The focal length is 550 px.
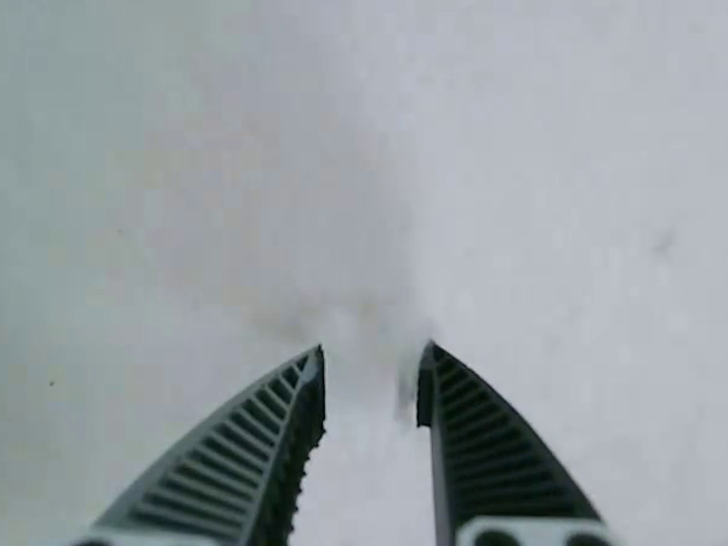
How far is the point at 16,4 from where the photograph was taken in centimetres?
11.5

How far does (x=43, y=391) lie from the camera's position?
0.133m

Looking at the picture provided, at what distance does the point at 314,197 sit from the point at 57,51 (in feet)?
0.207

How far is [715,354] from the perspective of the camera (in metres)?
0.143

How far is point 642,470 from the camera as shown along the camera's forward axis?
0.149m

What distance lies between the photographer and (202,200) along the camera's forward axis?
126mm

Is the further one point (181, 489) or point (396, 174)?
point (396, 174)

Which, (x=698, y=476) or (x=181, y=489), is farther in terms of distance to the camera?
(x=698, y=476)

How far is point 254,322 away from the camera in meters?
0.133

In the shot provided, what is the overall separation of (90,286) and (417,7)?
0.323ft

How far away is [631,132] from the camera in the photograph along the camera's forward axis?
129 millimetres

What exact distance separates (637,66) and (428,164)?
0.053m

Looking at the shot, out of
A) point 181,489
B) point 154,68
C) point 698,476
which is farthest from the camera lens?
point 698,476

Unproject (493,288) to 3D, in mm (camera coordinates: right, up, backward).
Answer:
(32, -4, -136)

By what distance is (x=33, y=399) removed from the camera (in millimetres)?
134

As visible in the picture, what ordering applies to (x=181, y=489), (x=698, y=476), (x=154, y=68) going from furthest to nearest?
(x=698, y=476) → (x=154, y=68) → (x=181, y=489)

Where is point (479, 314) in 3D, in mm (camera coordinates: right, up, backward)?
(29, -10, -137)

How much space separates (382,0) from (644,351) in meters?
0.107

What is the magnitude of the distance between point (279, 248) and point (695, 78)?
10.5 cm

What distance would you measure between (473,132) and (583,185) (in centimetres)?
3.0

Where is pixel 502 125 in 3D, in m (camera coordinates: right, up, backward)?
(0.032, 0.034, -0.128)

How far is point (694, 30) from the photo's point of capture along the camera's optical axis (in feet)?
0.413
